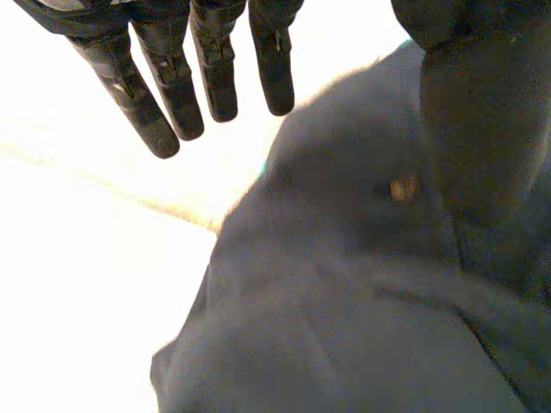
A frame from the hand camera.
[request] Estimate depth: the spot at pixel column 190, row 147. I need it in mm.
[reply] 565 mm
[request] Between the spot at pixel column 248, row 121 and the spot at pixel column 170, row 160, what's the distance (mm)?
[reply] 147 mm
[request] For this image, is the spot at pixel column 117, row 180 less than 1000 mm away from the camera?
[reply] yes
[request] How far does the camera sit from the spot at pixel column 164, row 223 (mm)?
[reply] 580 mm
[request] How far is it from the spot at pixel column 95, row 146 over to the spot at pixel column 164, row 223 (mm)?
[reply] 166 mm
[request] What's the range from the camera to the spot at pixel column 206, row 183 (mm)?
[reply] 590 mm
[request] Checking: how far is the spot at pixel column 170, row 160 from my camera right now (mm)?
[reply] 568 mm
